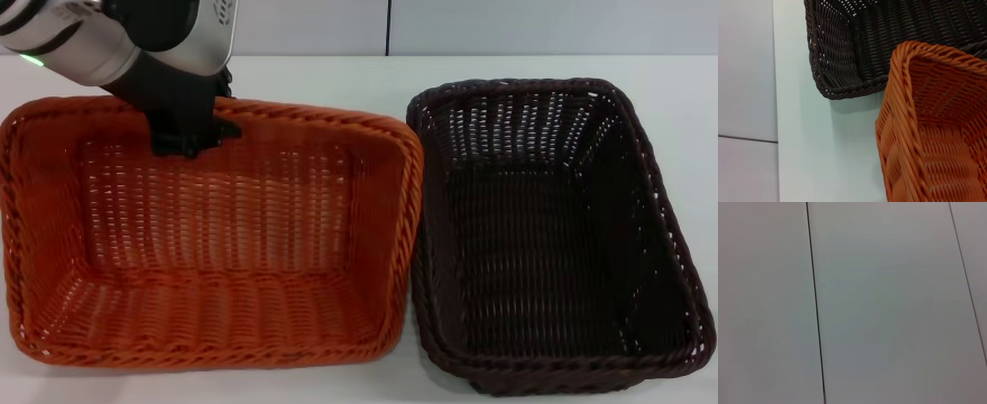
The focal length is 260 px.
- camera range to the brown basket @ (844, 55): 0.393 meters.
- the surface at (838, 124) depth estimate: 0.422 meters.
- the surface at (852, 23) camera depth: 0.439 meters.
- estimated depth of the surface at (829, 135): 0.427 meters.
